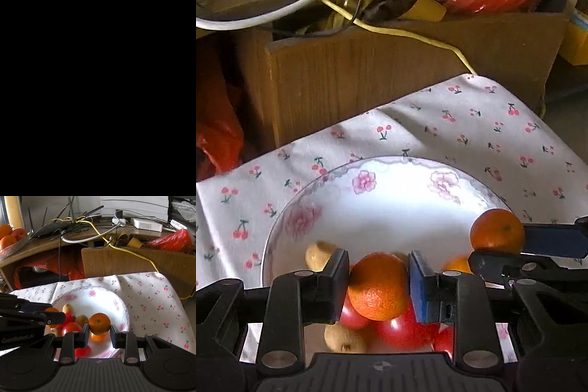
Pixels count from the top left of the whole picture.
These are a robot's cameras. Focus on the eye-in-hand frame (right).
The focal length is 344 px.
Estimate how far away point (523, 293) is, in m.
0.09
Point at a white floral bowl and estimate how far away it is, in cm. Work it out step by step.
Pixel: (383, 186)
Opposite edges: (273, 226), (505, 205)
Size in pixels = √((505 - 273)² + (226 - 205)²) = 233 px
Real size ≈ 16.3 cm
Depth = focal length · real size / size in pixels = 344 · 16.3 / 233 = 24.1 cm
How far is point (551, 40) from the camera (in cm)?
42.4
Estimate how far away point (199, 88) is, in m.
0.39
